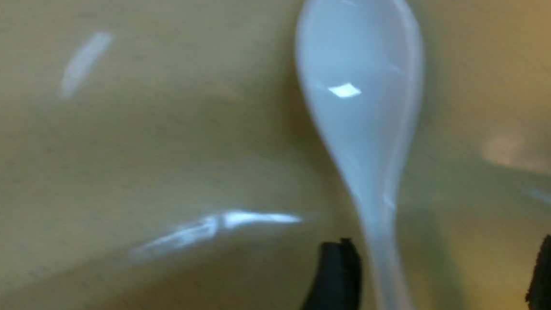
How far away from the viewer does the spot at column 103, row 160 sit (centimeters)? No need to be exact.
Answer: 15
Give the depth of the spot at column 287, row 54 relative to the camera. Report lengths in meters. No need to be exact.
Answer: 0.15
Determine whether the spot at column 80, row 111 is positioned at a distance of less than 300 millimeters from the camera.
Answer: Yes.
